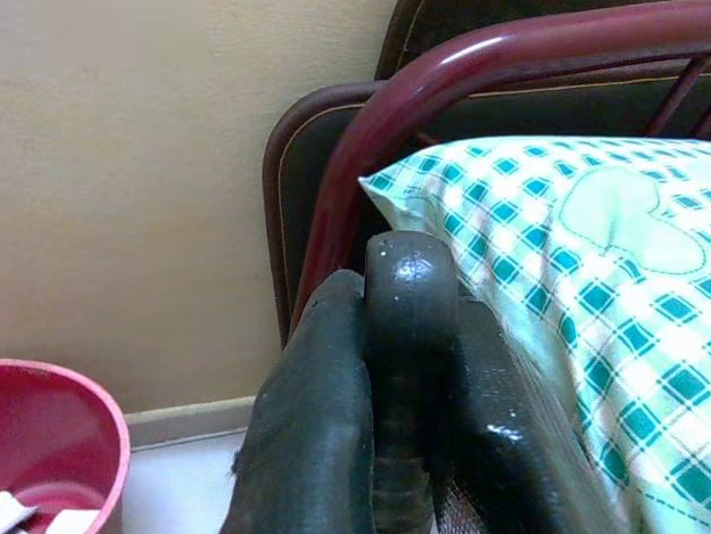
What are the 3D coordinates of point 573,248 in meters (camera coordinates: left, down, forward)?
(-0.125, -0.011, 0.269)

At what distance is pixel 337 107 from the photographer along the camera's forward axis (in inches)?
17.35

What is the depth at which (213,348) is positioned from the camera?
69.3cm

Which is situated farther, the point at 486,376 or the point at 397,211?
the point at 397,211

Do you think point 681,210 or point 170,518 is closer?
point 681,210

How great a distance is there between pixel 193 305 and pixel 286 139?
285 millimetres

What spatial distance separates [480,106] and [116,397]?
0.66m

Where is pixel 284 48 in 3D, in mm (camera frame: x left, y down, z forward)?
(66, -205, 435)

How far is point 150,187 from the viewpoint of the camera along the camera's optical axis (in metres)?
0.49

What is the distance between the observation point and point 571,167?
320 millimetres

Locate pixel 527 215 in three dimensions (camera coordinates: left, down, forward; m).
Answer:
(-0.108, -0.032, 0.295)

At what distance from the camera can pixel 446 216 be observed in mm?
335

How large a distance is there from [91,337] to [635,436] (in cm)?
62.3

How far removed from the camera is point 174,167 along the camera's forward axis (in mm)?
487

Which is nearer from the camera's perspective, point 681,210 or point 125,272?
point 681,210

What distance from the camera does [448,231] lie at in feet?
1.09

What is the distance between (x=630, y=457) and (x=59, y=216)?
21.17 inches

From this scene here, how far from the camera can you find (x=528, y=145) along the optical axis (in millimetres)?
347

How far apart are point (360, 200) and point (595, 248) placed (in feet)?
0.69

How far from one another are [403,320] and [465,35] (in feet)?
1.24

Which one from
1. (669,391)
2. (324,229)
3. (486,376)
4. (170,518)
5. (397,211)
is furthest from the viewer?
(170,518)

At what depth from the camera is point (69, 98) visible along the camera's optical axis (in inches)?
16.42

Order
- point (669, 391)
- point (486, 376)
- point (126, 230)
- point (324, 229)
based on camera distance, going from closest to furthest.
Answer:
1. point (486, 376)
2. point (669, 391)
3. point (324, 229)
4. point (126, 230)
